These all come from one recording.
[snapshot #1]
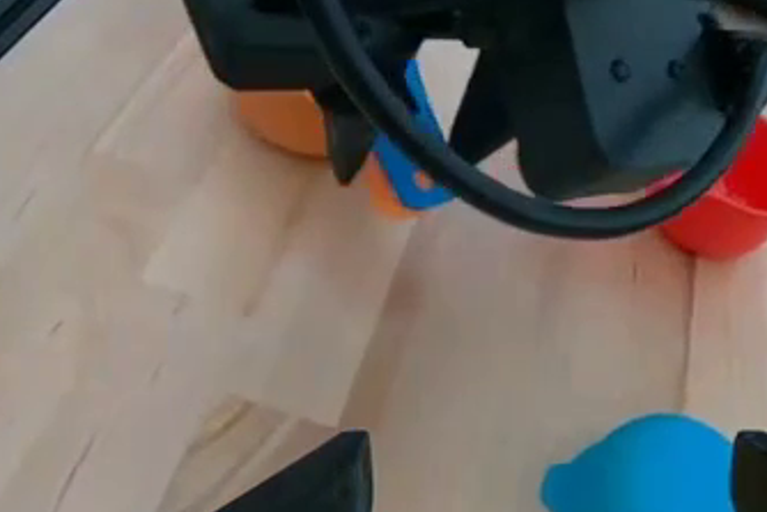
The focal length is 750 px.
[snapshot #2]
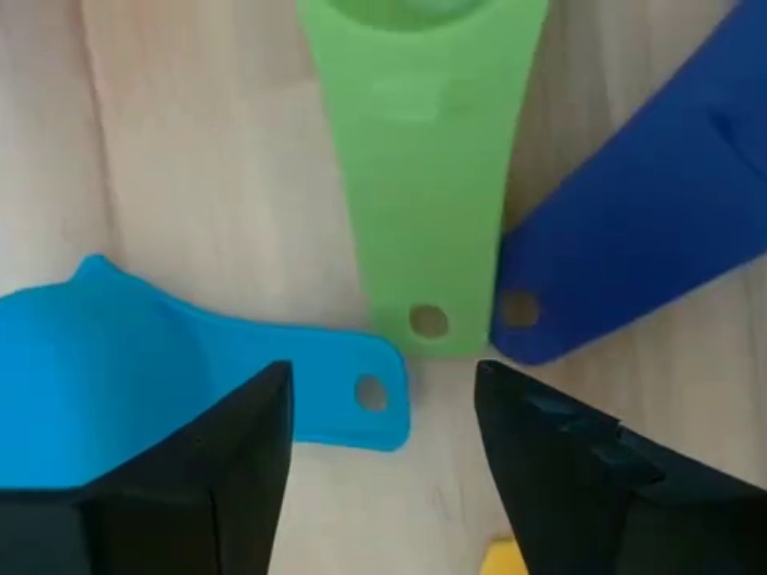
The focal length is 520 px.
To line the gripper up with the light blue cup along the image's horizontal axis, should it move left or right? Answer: left
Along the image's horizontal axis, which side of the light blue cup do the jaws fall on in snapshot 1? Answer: left
